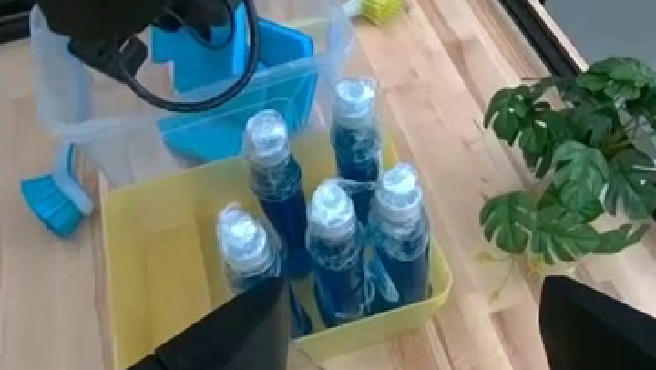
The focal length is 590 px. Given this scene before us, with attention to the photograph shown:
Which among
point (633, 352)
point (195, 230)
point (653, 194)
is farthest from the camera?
point (195, 230)

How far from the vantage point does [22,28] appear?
75.3 centimetres

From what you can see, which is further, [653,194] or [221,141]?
[221,141]

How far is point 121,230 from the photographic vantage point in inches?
20.68

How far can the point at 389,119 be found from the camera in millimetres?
623

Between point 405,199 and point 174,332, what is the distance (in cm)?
25.2

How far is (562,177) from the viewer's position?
447 mm

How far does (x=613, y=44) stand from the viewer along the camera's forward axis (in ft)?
6.03

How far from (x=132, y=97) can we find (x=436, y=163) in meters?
0.35

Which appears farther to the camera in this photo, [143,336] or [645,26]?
[645,26]

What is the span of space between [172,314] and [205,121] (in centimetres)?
16.9

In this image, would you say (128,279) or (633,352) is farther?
(128,279)

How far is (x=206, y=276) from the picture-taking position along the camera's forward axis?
1.758 ft

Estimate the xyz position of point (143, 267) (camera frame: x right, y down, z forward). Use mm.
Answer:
(-166, 74, 546)

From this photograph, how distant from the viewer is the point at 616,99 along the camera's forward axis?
46.4 cm

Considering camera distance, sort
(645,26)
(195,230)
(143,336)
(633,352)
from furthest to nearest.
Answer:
(645,26)
(195,230)
(143,336)
(633,352)

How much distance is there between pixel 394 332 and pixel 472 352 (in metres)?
0.07

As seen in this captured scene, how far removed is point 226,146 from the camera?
54.3cm

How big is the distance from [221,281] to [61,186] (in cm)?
18.4

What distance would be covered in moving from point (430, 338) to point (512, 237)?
106 mm

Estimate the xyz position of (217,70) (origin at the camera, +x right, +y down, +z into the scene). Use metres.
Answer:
(-0.104, -0.110, 0.577)

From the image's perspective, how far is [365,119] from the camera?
1.414 ft

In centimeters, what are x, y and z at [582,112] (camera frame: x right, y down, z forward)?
(20.8, -6.0, 47.1)
